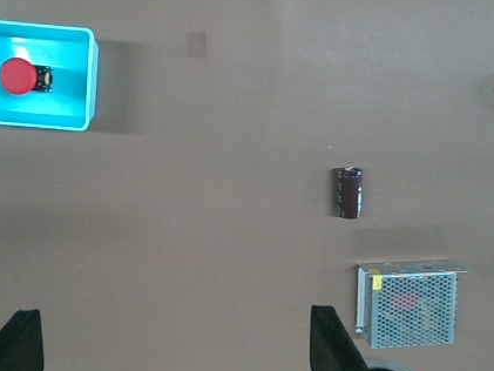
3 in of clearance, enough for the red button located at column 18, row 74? Yes
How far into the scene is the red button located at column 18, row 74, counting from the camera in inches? ~19 in
